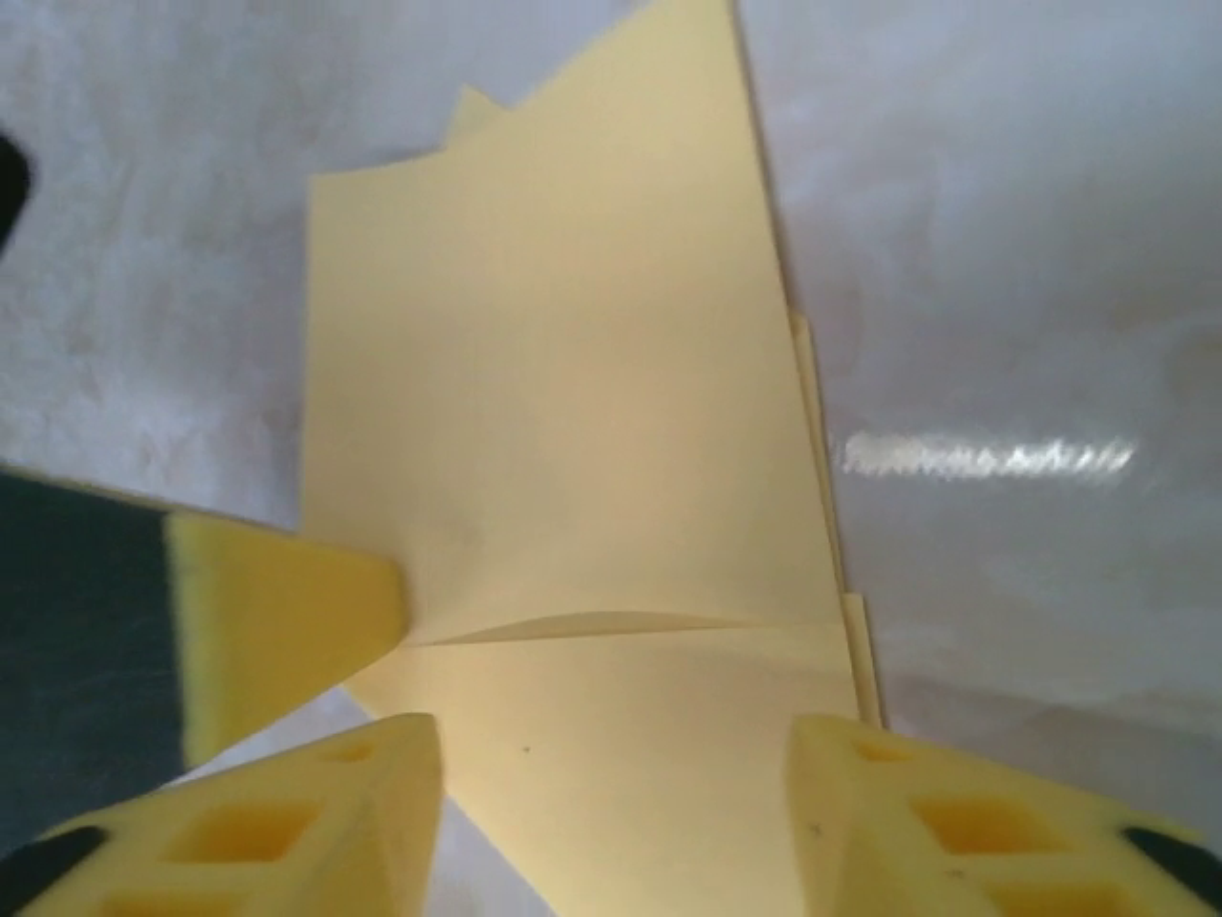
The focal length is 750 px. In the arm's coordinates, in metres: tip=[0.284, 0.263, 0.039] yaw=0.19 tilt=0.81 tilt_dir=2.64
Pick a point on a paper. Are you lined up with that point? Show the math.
Paper: at (554, 390)
Going straight down, the gripper lands at: (729, 701)
Offset right in the picture ≈ -0.035 m
Offset up in the picture ≈ 0.051 m
Picture right, in the arm's axes = (cos(yaw), sin(yaw)) = (cos(0.19), sin(0.19)) = (0.982, 0.189)
Picture up, in the arm's axes = (-sin(yaw), cos(yaw)) = (-0.189, 0.982)
Move = offset right × picture right + offset up × picture up = -0.035 × (0.982, 0.189) + 0.051 × (-0.189, 0.982) = (-0.044, 0.043) m
New position = tip + move = (0.284, 0.263) + (-0.044, 0.043) = (0.240, 0.306) m
Length of the move = √((-0.044)² + 0.043²) = 0.062 m
Lined up (within 0.02 m)? 0.062 ≥ 0.02, so no
